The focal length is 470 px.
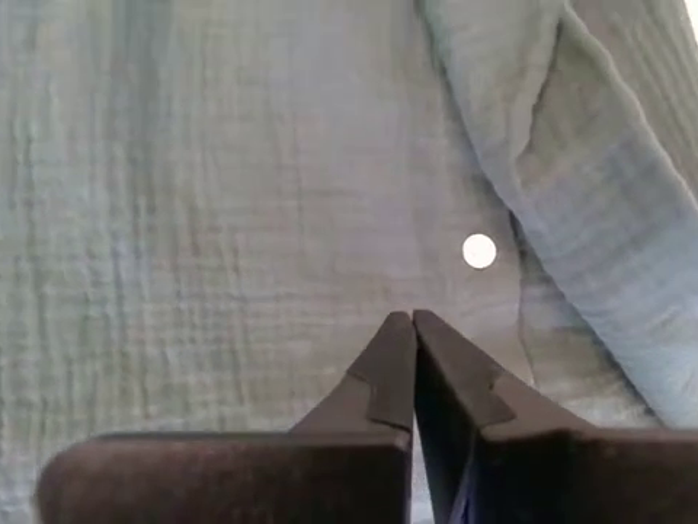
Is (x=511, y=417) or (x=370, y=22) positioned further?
(x=370, y=22)

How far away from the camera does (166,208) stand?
0.476ft

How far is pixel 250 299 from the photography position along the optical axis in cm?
14.9

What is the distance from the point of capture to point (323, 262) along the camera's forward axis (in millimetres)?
155

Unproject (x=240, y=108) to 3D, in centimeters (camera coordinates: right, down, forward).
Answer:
(-3.5, -4.9, 15.3)

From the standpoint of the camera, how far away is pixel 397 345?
84 millimetres

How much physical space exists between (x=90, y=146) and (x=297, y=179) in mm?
62

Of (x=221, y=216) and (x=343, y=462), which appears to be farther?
(x=221, y=216)

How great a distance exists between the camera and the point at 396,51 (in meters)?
0.168

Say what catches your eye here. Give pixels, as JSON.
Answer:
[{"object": "small white button", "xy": [479, 251]}]

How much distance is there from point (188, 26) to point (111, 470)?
15.0 cm

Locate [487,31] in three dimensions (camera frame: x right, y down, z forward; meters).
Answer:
(0.049, -0.081, 0.164)

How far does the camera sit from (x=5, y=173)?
137 mm

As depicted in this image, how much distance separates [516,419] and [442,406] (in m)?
0.019

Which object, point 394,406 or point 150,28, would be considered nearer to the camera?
point 394,406

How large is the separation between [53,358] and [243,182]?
74 millimetres

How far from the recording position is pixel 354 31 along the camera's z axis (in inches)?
6.43

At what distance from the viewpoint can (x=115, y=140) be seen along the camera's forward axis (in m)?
0.144
